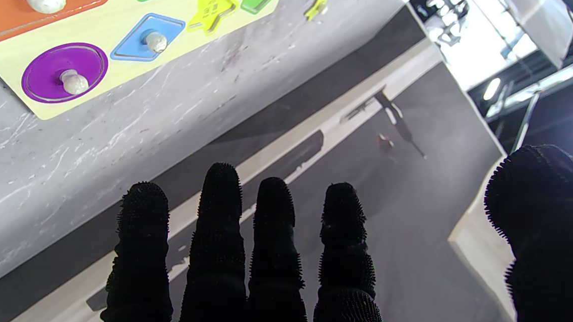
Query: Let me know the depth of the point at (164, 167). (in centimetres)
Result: Approx. 49.4cm.
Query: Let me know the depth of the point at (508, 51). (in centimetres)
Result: Approx. 350.4cm.
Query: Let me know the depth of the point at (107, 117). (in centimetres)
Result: Approx. 23.5cm.
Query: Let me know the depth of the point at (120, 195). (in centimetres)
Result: Approx. 43.7cm.
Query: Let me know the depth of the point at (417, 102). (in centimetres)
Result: Approx. 96.2cm.
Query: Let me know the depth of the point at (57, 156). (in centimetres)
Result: Approx. 22.8cm.
